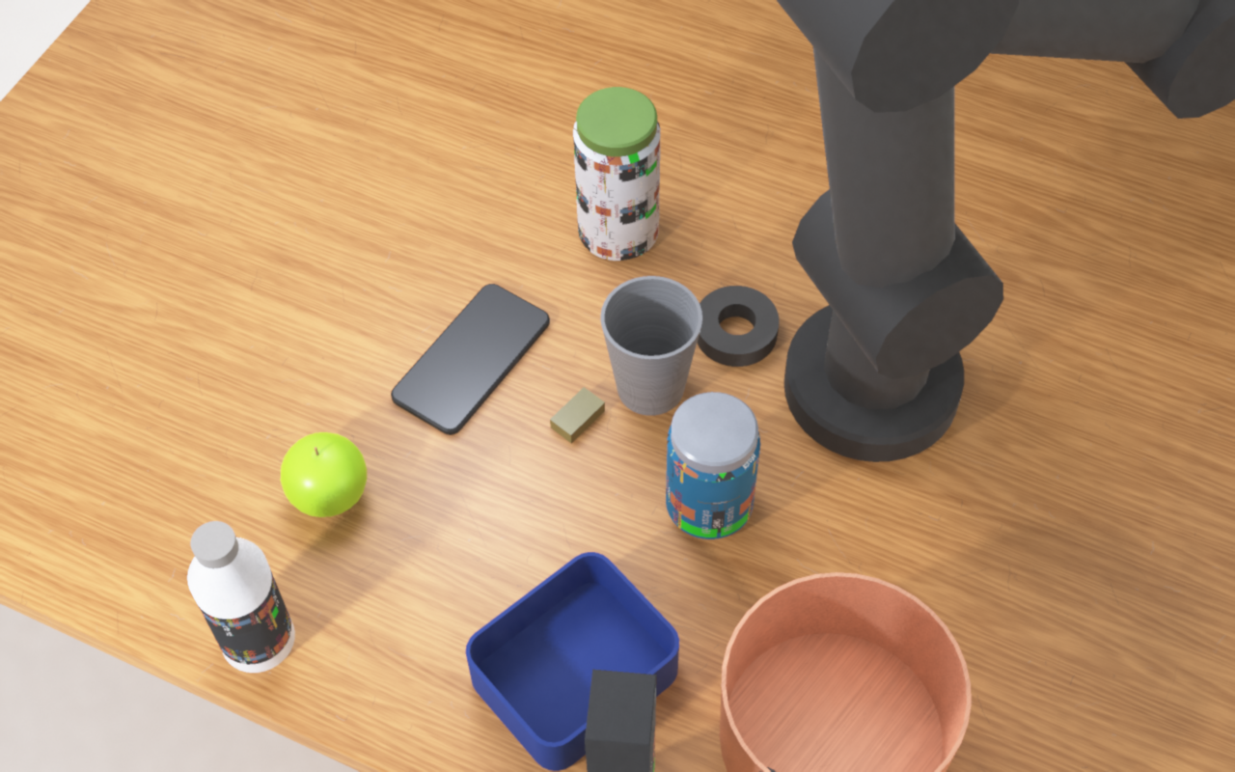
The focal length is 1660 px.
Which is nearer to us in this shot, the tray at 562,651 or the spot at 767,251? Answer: The tray at 562,651
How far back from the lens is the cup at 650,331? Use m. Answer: 1.36 m
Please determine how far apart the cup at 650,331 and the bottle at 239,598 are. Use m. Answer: 0.41 m
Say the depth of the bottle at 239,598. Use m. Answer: 1.15 m
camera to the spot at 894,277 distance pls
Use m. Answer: 1.17 m
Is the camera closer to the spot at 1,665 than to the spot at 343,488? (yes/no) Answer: No
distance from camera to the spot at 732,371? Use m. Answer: 1.39 m
